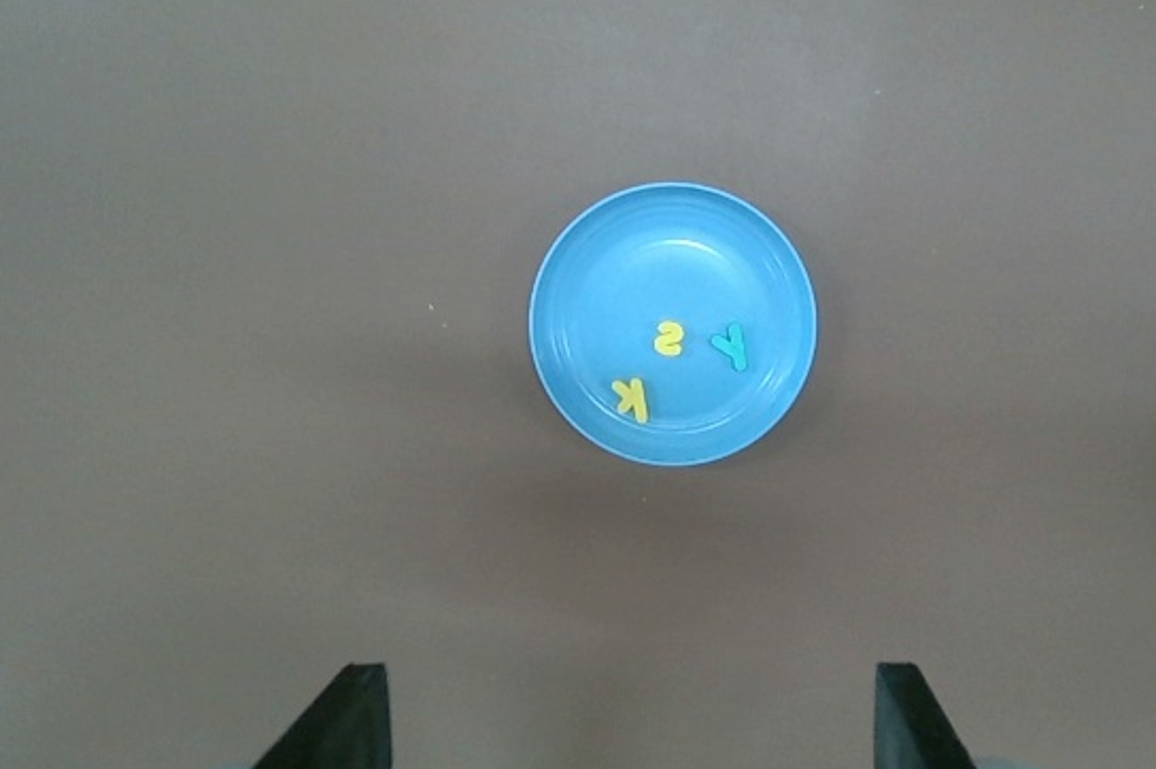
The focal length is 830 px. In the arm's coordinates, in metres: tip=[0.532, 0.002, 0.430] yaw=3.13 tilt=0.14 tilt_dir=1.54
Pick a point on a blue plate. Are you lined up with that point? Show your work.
Blue plate: at (672, 306)
Spot straight below the gripper: (672, 317)
Error right in the image ≈ 0.001 m
Error up in the image ≈ 0.008 m
Image right, in the arm's axes = (cos(yaw), sin(yaw)) = (cos(3.13), sin(3.13)) = (-1.000, 0.012)
Image up, in the arm's axes = (-sin(yaw), cos(yaw)) = (-0.012, -1.000)
Move = error right · image right + error up · image up = 0.001 · (-1.000, 0.012) + 0.008 · (-0.012, -1.000) = (-0.001, -0.008) m
New position = tip + move = (0.532, 0.002) + (-0.001, -0.008) = (0.531, -0.006) m
Length of the move = √((-0.001)² + (-0.008)²) = 0.008 m
Lined up (within 0.02 m)? 0.008 < 0.02, so yes
